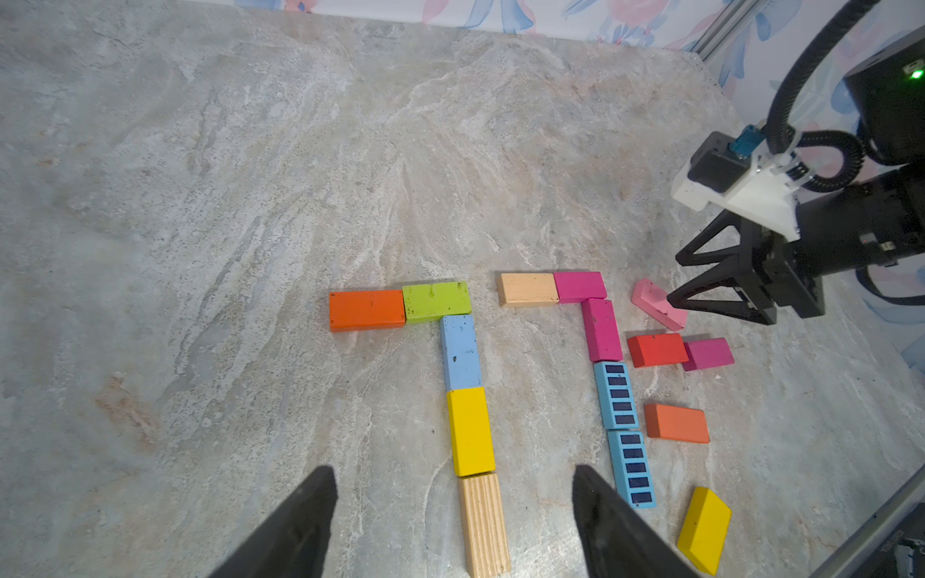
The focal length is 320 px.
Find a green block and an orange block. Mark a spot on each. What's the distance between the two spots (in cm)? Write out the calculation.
Green block: pixel (438, 299), depth ≈ 29.1 cm
Orange block: pixel (361, 309), depth ≈ 27.0 cm
Gap in the image plane ≈ 6.3 cm
Depth gap = 29.1 - 27.0 = 2.1 cm
Distance = √(gap in the image plane² + depth gap²) = √(6.3² + 2.1²) = 6.6 cm
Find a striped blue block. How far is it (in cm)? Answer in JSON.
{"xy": [627, 450], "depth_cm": 29.2}
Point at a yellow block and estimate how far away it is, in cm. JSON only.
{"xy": [705, 528], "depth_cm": 28.4}
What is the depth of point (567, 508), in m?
0.27
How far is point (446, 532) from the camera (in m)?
0.24
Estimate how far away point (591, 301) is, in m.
0.34
